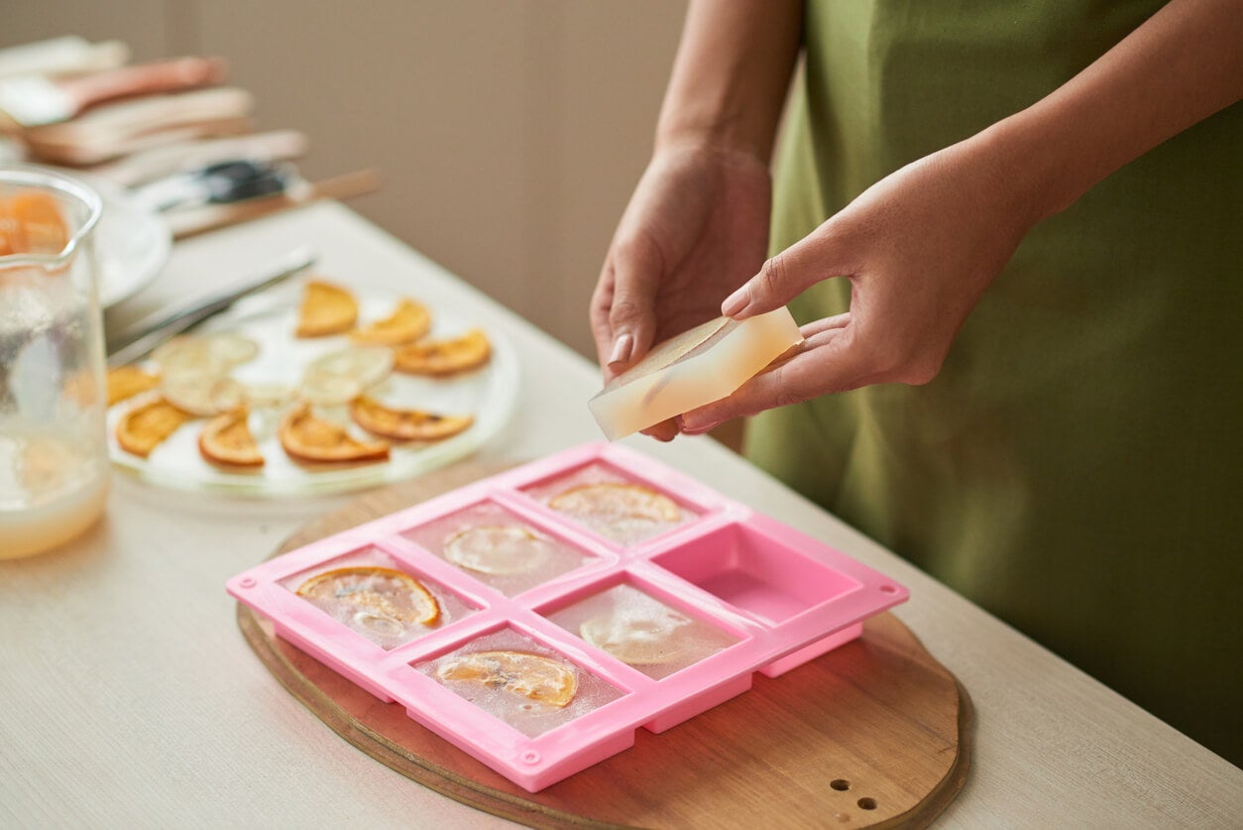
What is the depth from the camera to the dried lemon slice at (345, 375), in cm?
132.7
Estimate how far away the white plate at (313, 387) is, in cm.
132.2
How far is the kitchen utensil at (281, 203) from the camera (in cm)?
157.8
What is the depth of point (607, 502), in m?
1.198
